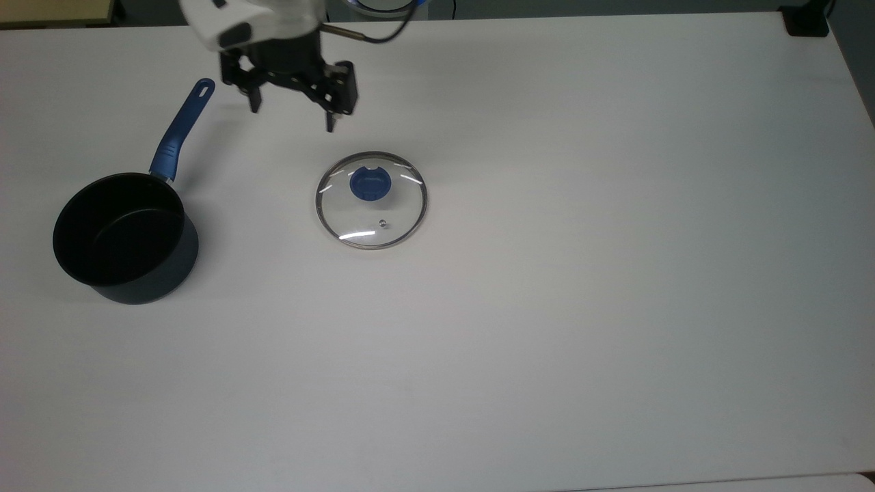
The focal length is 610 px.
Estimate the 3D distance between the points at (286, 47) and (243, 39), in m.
0.046
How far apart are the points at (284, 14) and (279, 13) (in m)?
0.004
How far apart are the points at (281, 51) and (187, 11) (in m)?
0.090
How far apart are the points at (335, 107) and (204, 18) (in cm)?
18.8
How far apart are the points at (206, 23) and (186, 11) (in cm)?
2.7
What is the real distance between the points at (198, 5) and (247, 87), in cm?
15.4
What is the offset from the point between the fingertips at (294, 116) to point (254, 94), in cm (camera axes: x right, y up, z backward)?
-4.0, 2.0, 2.8
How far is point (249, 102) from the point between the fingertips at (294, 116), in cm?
5.4
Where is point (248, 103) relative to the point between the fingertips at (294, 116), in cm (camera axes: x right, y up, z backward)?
-5.1, 1.3, 1.4
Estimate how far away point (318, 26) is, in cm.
61.1
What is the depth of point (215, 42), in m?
0.542
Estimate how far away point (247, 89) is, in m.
0.695
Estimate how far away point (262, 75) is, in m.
0.656
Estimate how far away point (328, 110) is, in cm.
69.7
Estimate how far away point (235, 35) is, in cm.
54.8
